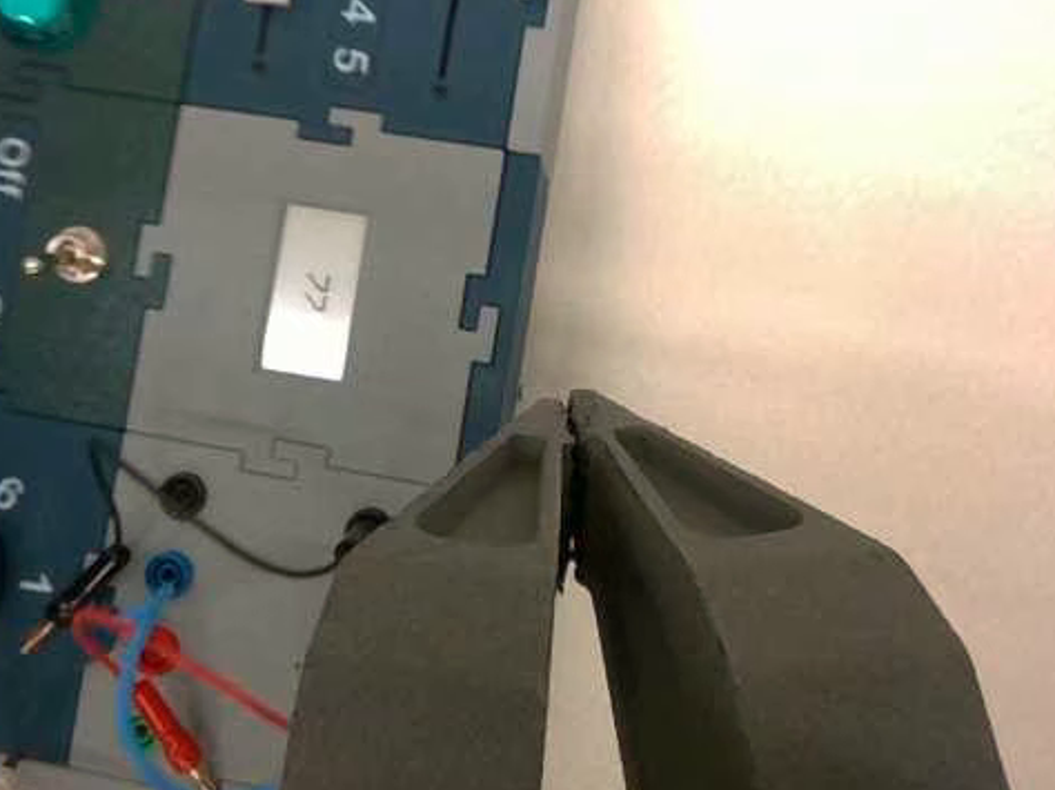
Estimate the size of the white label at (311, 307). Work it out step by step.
Physical size ~ 4.8 cm
Edges: (300, 375), (327, 213)
Size in pixels = sqrt((327 - 300)**2 + (375 - 213)**2) = 164 px
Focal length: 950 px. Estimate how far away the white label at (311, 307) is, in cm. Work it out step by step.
Distance = focal length * physical size / size in pixels = 950 * 4.8 / 164 = 27.8 cm
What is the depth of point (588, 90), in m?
0.36
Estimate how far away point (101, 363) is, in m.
0.28
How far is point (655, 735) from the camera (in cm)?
10.1
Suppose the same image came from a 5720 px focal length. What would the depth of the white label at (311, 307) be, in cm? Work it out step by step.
Distance = focal length * physical size / size in pixels = 5720 * 4.8 / 164 = 167.4 cm
